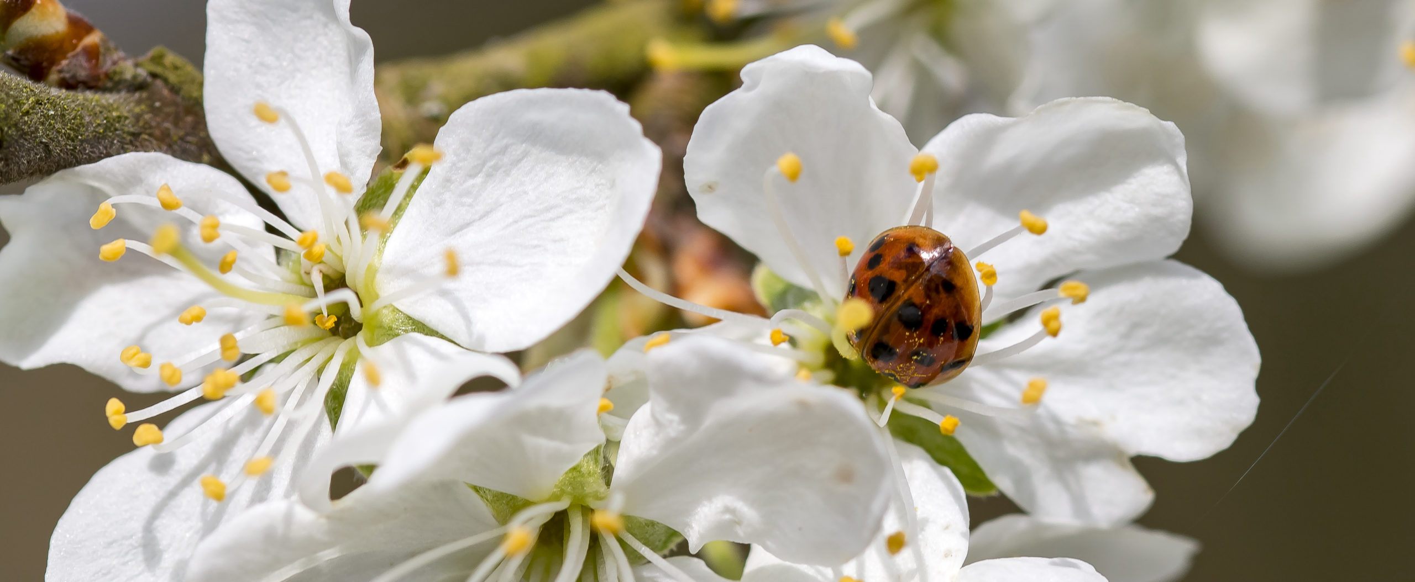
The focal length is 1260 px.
What is the longest measurement of the white petal @ (1141, 362), in cm? Roughly is fine. Number only. -> 1
What distance is there between the white petal @ (1141, 362) and the flower center @ (271, 295), in cm? Roughly is fine. Number only. -> 3
The ladybug's orange shell @ (917, 307) is how far from the camera, in cm? Roughly is fine. Number only. -> 4
